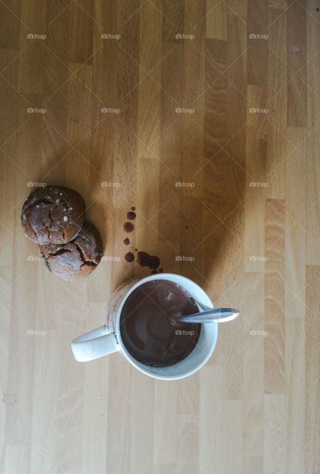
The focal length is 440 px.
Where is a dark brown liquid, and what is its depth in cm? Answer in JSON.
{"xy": [159, 324], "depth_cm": 38.7}
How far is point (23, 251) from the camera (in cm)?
42.0
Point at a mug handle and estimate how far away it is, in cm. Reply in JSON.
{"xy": [94, 344], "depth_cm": 33.0}
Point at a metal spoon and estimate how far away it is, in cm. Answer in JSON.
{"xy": [210, 316], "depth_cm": 34.6}
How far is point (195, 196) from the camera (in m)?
0.439
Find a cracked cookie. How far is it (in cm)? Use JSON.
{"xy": [52, 214], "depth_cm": 40.1}
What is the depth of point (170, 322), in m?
0.386
